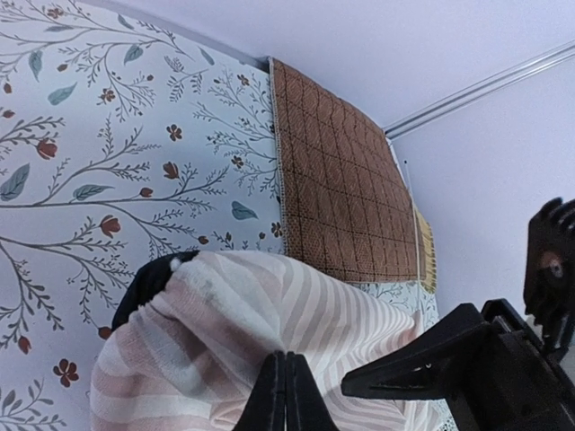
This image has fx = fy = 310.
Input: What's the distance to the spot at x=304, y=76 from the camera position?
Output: 45 centimeters
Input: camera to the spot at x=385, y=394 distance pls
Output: 14 centimeters
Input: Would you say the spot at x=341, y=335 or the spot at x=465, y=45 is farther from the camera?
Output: the spot at x=465, y=45
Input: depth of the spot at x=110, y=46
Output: 23 centimeters
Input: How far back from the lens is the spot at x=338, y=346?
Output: 19 centimeters
